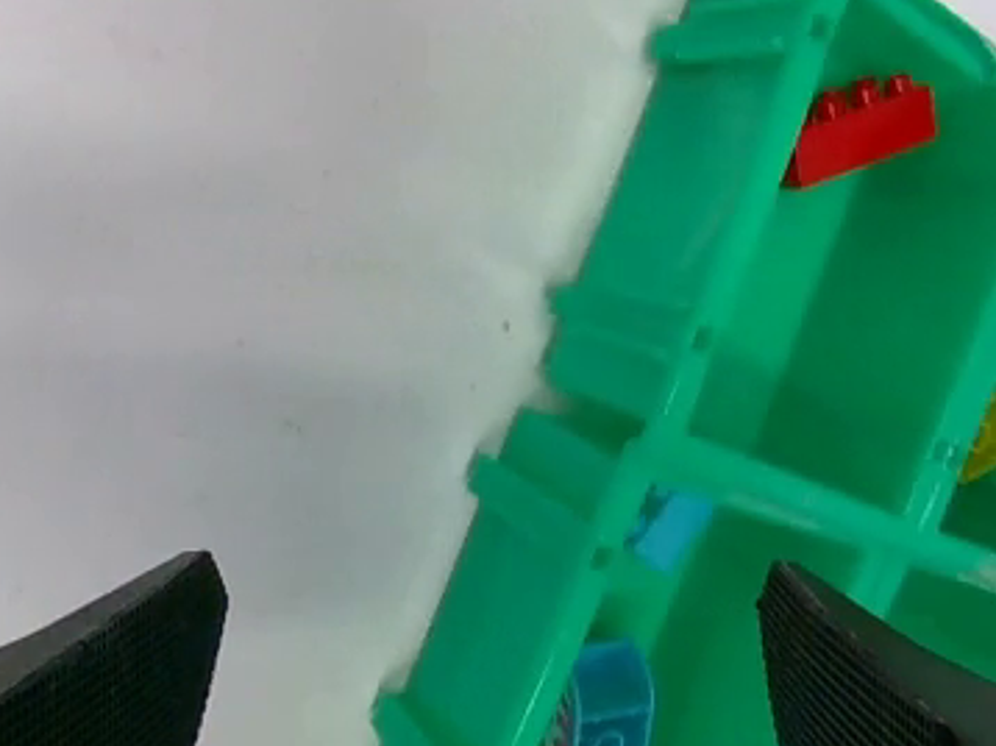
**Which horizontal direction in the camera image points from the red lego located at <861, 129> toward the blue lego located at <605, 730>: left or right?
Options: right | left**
left

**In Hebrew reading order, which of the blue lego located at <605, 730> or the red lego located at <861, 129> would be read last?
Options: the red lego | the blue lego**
the blue lego

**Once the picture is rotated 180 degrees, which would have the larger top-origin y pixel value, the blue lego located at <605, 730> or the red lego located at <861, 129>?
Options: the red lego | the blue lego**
the red lego

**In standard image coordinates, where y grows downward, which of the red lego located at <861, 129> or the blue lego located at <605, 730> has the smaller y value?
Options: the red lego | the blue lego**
the red lego

